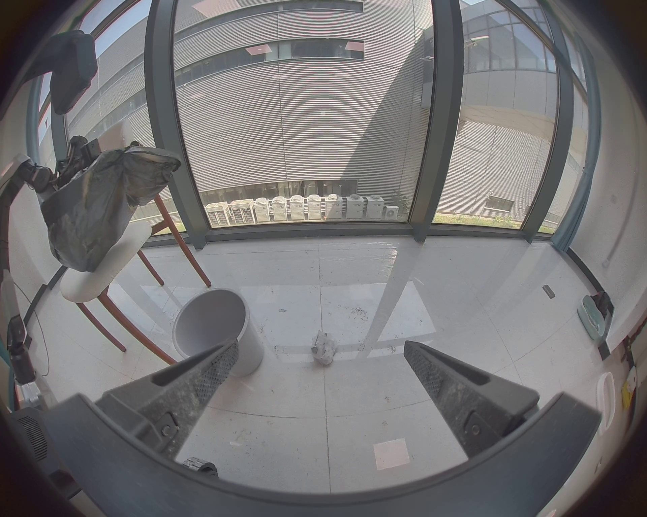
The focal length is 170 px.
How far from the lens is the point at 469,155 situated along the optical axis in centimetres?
78.3

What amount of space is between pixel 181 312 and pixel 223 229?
32.77 inches

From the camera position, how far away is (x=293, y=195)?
39.34 inches

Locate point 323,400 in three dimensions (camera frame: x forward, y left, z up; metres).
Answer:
(0.437, -0.003, -0.426)

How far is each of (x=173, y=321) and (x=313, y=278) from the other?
0.70 metres

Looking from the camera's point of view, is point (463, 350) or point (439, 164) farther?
point (439, 164)

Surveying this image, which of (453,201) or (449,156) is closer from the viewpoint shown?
(449,156)

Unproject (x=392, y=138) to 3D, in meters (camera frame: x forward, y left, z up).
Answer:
(0.776, -0.372, 0.638)

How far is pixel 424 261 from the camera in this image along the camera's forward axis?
2.979 ft

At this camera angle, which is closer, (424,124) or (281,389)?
(281,389)

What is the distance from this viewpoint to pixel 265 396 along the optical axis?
43.8 cm

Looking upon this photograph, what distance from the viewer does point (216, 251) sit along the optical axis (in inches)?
38.36

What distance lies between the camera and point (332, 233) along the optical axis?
1.09 m

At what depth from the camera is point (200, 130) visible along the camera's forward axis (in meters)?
0.69

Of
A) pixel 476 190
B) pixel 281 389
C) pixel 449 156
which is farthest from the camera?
pixel 476 190

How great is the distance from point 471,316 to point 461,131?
1.01 meters

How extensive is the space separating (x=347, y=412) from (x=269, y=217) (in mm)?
1077

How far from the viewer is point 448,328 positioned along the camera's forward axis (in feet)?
1.94

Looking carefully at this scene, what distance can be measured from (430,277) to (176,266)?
4.750ft

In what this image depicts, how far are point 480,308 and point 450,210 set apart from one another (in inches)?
28.37

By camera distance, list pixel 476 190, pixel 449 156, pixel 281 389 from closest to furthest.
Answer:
pixel 281 389
pixel 449 156
pixel 476 190

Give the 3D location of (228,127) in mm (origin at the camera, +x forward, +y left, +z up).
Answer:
(703, 484, 681)

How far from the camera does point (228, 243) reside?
1.03 metres
